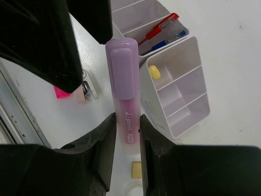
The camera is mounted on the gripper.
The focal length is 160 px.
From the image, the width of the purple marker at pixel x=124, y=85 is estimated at two centimetres.
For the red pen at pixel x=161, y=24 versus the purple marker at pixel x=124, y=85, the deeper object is the red pen.
